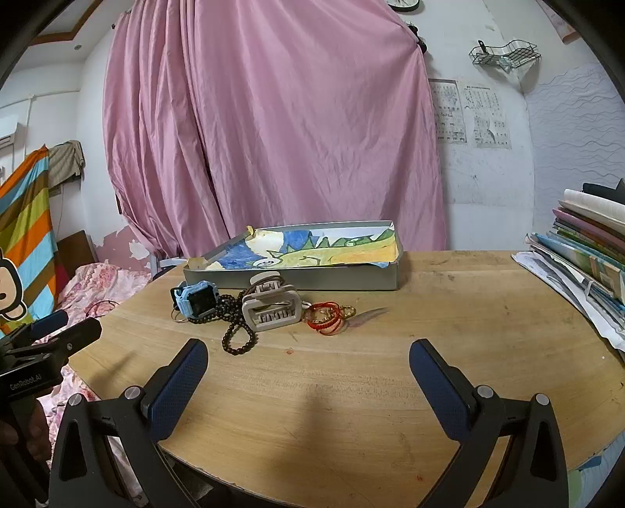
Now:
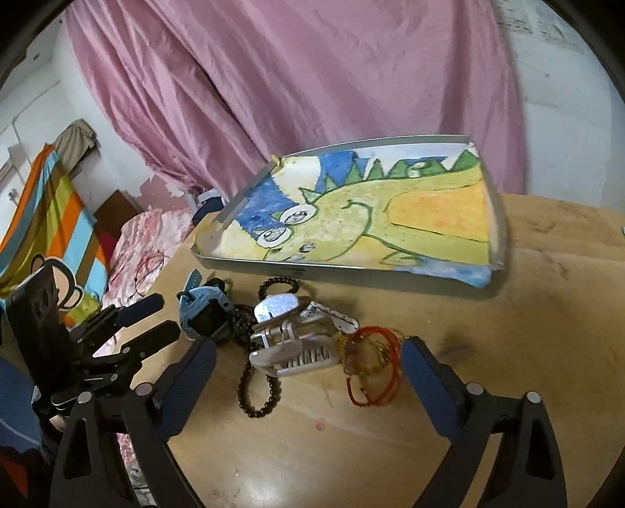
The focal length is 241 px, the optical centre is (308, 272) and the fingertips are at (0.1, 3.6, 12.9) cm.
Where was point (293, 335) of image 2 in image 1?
[277, 287]
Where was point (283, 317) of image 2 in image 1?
[272, 277]
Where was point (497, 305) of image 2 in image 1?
[401, 293]
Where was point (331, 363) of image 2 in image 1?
[295, 319]
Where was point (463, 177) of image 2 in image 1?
[383, 243]
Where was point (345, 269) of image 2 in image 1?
[304, 269]
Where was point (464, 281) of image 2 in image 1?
[374, 263]
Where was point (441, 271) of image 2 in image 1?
[362, 262]
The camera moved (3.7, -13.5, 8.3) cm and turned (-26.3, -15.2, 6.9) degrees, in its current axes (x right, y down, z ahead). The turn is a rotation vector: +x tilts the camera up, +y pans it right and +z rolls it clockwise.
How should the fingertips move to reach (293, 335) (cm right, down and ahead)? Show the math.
In image 1: (277, 287)
Lens distortion: small
Without the rotation = (277, 287) rotated by (26.3, 15.2, -6.9) degrees = (337, 170)
Disparity in y = 170 - 335 = -165 px
Pixels from centre = 170 - 272 = -102 px
Depth = (focal length * move down - pixels from centre * move ahead) / disparity = (241 * (-13.5) - (-102) * 8.3) / (-165) = (-3253.5 - (-846.6)) / (-165) = -2406.9 / (-165) = 14.6 cm
Right of the camera = (x - centre x) * depth / focal length = (293 - 308) * 14.6 / 241 = -0.9 cm
Down from the camera = (y - centre y) * depth / focal length = (335 - 272) * 14.6 / 241 = 3.8 cm
From the fingertips = (right, down, depth) - fingertips = (-0.9, 3.8, 14.6) - (0.1, 3.6, 12.9) = (-1.0, 0.2, 1.7) cm
Between the fingers? maybe
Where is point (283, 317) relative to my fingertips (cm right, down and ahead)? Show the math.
In image 1: (272, 277)
Lens distortion: small
Without the rotation = (272, 277) rotated by (26.3, 15.2, -6.9) degrees = (331, 160)
Disparity in y = 160 - 317 = -157 px
Pixels from centre = 160 - 272 = -112 px
Depth = (focal length * move down - pixels from centre * move ahead) / disparity = (241 * (-13.5) - (-112) * 8.3) / (-157) = (-3253.5 - (-929.6)) / (-157) = -2323.9 / (-157) = 14.8 cm
Right of the camera = (x - centre x) * depth / focal length = (283 - 308) * 14.8 / 241 = -1.5 cm
Down from the camera = (y - centre y) * depth / focal length = (317 - 272) * 14.8 / 241 = 2.8 cm
From the fingertips = (right, down, depth) - fingertips = (-1.5, 2.8, 14.8) - (0.1, 3.6, 12.9) = (-1.6, -0.8, 1.9) cm
Between the fingers? no
